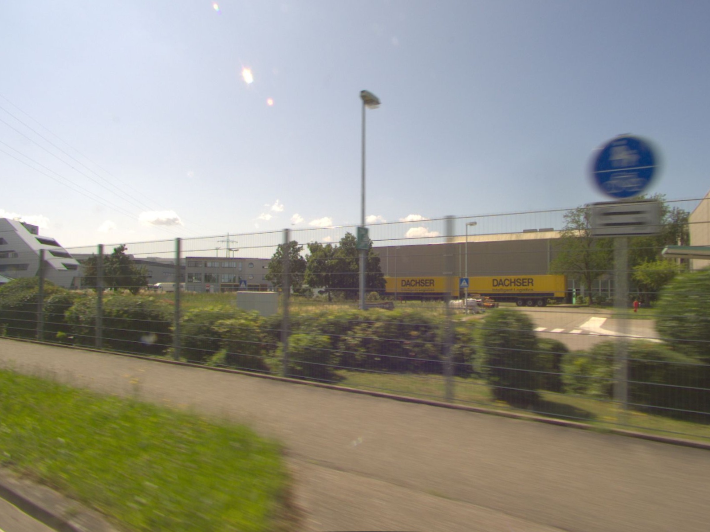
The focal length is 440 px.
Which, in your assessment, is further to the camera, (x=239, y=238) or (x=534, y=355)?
(x=239, y=238)

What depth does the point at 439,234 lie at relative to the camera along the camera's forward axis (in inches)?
196

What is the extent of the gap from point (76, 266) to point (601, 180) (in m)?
10.0

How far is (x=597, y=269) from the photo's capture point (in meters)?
59.3

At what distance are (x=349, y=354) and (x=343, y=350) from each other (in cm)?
18

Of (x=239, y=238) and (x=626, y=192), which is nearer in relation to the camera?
(x=626, y=192)

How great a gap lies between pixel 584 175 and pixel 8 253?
13273 millimetres

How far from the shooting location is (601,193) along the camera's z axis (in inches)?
177

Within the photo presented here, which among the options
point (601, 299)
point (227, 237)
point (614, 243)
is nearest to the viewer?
point (614, 243)

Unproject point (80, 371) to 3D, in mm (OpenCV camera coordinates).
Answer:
(-4328, 1603, 6981)

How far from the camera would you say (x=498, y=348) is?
6.18 meters

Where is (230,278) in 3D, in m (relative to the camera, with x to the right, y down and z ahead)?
(-1.97, 0.19, 7.00)

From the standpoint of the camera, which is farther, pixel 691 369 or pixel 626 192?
pixel 691 369

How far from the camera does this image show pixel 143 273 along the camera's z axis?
27.1ft

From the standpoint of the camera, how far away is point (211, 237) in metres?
7.31

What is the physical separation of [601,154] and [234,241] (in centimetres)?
521

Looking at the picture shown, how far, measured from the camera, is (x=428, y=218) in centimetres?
506

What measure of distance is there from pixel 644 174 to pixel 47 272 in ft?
38.2

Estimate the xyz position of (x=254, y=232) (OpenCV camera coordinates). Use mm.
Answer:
(-1541, -497, 6760)

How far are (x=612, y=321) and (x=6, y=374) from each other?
3700 centimetres

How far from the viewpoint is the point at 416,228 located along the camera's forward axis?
5242 millimetres

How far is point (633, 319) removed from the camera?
35.0 metres

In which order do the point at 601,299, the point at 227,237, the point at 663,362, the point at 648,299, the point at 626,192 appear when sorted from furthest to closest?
the point at 601,299, the point at 648,299, the point at 227,237, the point at 663,362, the point at 626,192
